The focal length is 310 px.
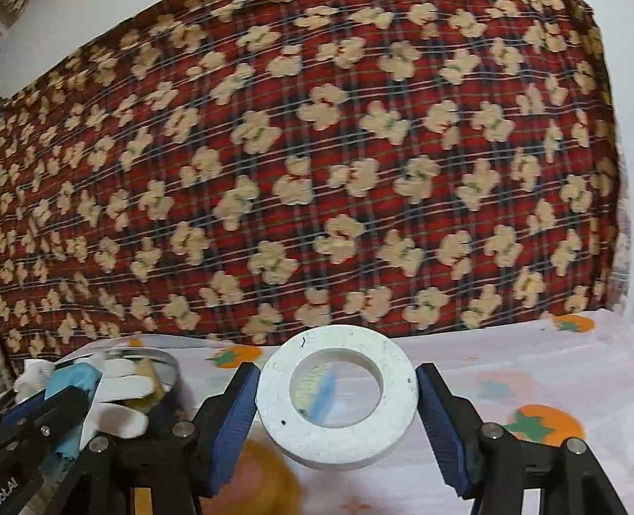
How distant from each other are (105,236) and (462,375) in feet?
2.153

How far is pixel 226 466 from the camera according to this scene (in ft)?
0.233

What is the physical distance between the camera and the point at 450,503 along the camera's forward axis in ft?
0.492

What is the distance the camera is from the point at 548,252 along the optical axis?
0.445 metres

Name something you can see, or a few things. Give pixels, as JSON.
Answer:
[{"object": "white ring", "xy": [337, 397]}, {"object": "pink fruit-print tablecloth", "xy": [628, 436]}]

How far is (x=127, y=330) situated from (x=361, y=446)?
645 mm

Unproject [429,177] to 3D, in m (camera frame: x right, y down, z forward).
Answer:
(0.170, -0.125, 0.438)

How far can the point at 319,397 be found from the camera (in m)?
0.278

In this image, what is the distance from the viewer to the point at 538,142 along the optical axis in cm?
41.2

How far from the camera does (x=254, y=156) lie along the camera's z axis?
456mm

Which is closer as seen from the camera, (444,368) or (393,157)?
(444,368)

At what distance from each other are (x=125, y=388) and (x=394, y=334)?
0.415 meters

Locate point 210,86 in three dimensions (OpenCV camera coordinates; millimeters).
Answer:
(-187, -302, 456)

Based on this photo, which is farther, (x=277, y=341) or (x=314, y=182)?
(x=277, y=341)

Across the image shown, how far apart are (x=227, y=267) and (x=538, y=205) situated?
0.547 meters

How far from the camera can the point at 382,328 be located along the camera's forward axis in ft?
1.637

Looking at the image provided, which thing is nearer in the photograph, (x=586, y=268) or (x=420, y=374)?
(x=420, y=374)

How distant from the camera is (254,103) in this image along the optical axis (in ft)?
1.446
